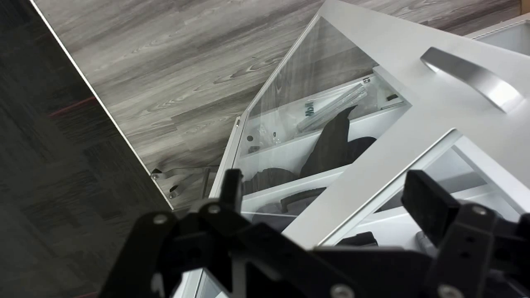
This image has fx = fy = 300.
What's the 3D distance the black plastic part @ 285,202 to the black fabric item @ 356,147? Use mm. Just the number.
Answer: 346
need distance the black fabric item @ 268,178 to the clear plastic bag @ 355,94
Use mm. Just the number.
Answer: 490
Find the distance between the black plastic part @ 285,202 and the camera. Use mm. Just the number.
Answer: 799
